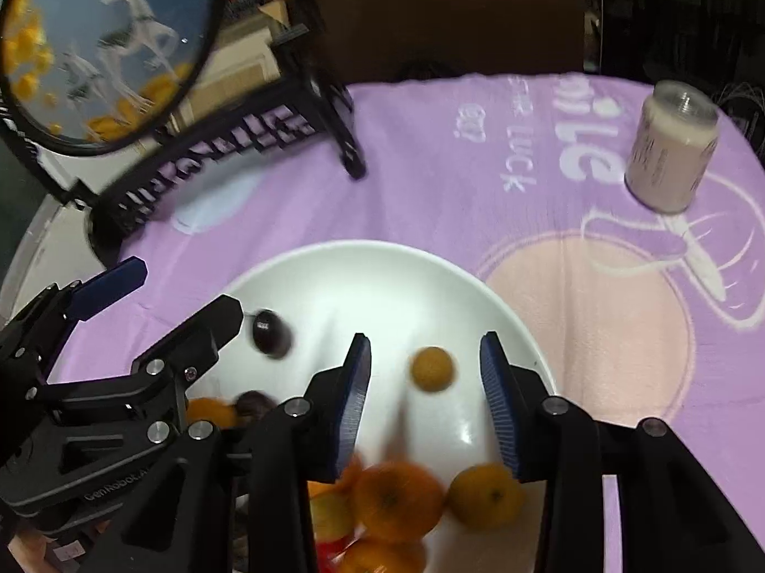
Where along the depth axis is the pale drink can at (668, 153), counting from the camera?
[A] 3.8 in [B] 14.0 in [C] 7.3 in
C
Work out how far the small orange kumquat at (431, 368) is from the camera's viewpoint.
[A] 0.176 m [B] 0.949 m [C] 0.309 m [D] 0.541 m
A
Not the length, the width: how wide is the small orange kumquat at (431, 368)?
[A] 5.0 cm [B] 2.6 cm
B
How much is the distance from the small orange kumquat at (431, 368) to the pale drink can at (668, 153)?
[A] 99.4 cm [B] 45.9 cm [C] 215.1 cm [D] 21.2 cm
D
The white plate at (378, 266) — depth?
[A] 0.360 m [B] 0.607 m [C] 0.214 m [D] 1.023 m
C
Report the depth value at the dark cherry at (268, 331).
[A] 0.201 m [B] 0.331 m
A
